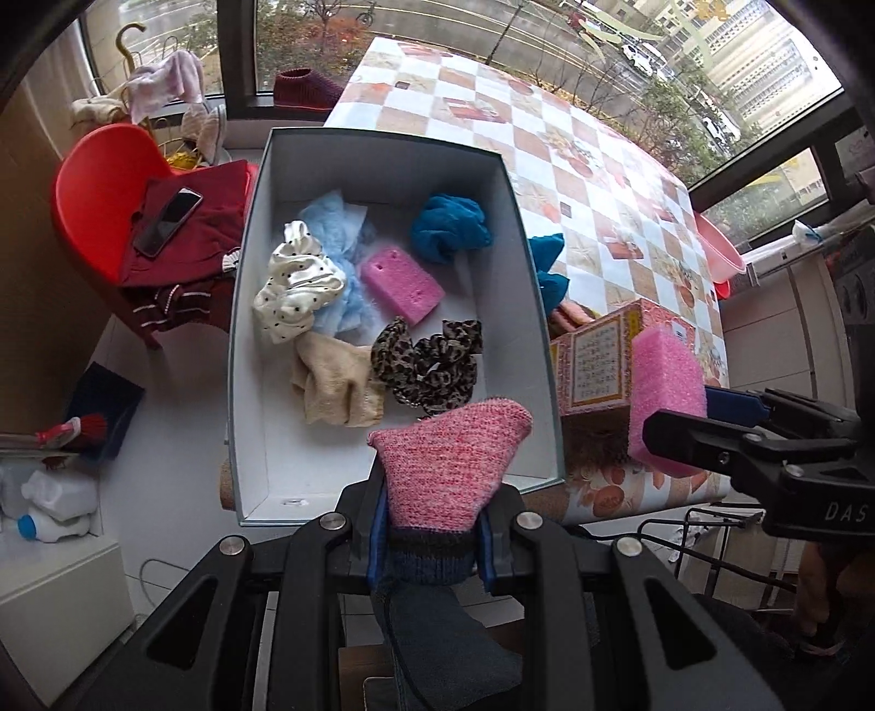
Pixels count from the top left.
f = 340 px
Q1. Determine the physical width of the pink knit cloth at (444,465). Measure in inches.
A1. 1.5

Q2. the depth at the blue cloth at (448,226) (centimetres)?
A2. 26.7

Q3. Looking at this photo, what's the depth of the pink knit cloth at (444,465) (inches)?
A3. 3.5

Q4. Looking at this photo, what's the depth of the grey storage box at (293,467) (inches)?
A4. 9.7

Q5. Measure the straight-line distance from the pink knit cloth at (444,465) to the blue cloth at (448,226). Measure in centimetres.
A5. 23.4

